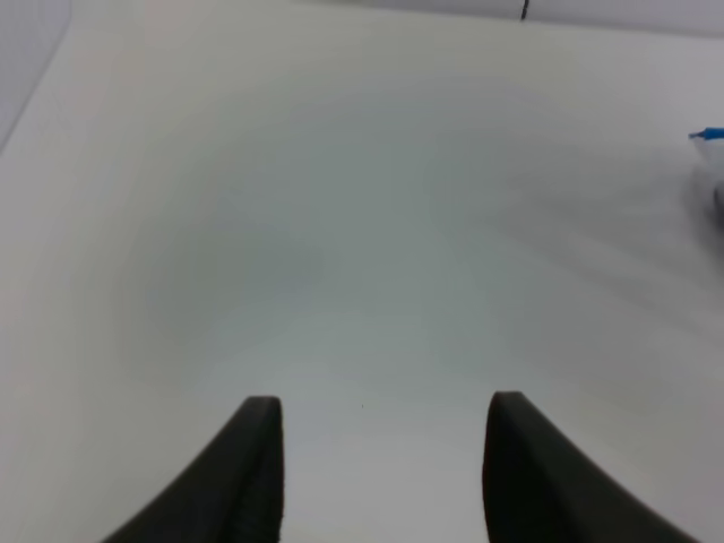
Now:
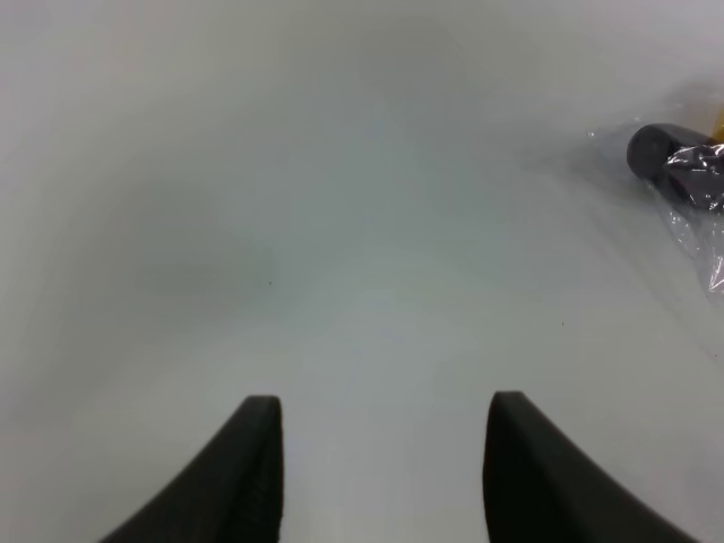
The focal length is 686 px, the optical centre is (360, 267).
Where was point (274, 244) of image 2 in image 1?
[375, 368]
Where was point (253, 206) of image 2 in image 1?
[356, 323]
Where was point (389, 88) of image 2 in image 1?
[497, 198]
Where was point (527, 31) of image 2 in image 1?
[645, 138]
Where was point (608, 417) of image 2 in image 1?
out of view
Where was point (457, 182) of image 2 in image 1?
[566, 311]
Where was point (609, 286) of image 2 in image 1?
out of view
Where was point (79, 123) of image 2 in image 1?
[192, 221]
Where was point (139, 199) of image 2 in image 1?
[246, 308]
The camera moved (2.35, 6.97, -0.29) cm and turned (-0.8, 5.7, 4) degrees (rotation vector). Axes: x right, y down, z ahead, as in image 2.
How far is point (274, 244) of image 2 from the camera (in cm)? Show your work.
Same point in image 1: (375, 368)
Lens distortion: small
With the camera's turn undone = (375, 368) rotated by (0.8, -5.7, -4) degrees = (313, 360)
Parallax in y = 360 - 244 = 116 px
Pixels from centre = 360 - 267 = 93 px
Depth = (focal length * move down - pixels from centre * move ahead) / parallax = (686 * 6.97 - 93 * (-0.29)) / 116 = (4781.42 - (-26.97)) / 116 = 4808.39 / 116 = 41.5 cm
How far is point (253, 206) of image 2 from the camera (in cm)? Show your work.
Same point in image 1: (356, 323)
Lens distortion: small
With the camera's turn undone = (356, 323) rotated by (0.8, -5.7, -4) degrees = (291, 316)
Parallax in y = 316 - 206 = 110 px
Pixels from centre = 316 - 267 = 49 px
Depth = (focal length * move down - pixels from centre * move ahead) / parallax = (686 * 6.97 - 49 * (-0.29)) / 110 = (4781.42 - (-14.21)) / 110 = 4795.63 / 110 = 43.6 cm
